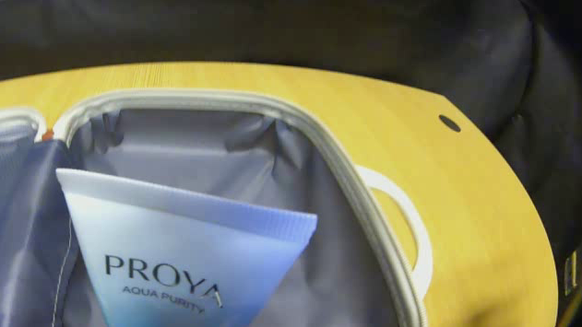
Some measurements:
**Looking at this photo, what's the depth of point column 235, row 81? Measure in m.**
Maybe 0.424 metres.

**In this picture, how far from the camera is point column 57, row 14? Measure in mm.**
Around 284 millimetres.

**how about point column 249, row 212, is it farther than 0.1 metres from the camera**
No.

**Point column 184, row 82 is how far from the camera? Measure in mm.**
389 millimetres, roughly.

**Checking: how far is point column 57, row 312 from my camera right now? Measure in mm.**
Around 88 millimetres.

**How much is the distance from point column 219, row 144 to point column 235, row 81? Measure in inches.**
Somewhere around 8.0 inches.

